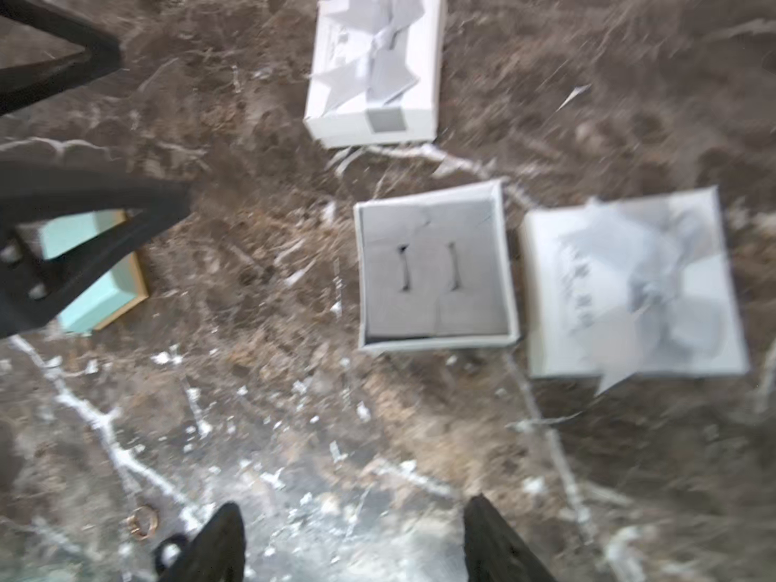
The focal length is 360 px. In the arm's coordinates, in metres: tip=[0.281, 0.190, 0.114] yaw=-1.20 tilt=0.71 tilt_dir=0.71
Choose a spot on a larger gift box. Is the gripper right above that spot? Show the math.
Larger gift box: pixel (373, 85)
Going straight down, the gripper lands at: (407, 457)
Error right in the picture ~ -0.007 m
Error up in the picture ~ 0.180 m
Picture right, in the arm's axes = (cos(yaw), sin(yaw)) = (cos(-1.20), sin(-1.20)) = (0.362, -0.932)
Picture up, in the arm's axes = (-sin(yaw), cos(yaw)) = (0.932, 0.362)
Move = error right * picture right + error up * picture up = -0.007 * (0.362, -0.932) + 0.180 * (0.932, 0.362) = (0.165, 0.072) m
Target = tip + move = (0.281, 0.190) + (0.165, 0.072) = (0.446, 0.262) m
Length of the move = sqrt(0.165**2 + 0.072**2) = 0.180 m
Lined up (within 0.02 m)? 0.180 >= 0.02, so no
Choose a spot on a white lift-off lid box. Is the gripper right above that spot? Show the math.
White lift-off lid box: pixel (434, 259)
Going straight down, the gripper lands at: (407, 457)
Error right in the picture ~ 0.019 m
Error up in the picture ~ 0.091 m
Picture right, in the arm's axes = (cos(yaw), sin(yaw)) = (cos(-1.20), sin(-1.20)) = (0.362, -0.932)
Picture up, in the arm's axes = (-sin(yaw), cos(yaw)) = (0.932, 0.362)
Move = error right * picture right + error up * picture up = 0.019 * (0.362, -0.932) + 0.091 * (0.932, 0.362) = (0.092, 0.015) m
Target = tip + move = (0.281, 0.190) + (0.092, 0.015) = (0.373, 0.205) m
Length of the move = sqrt(0.092**2 + 0.015**2) = 0.093 m
Lined up (within 0.02 m)? 0.093 >= 0.02, so no
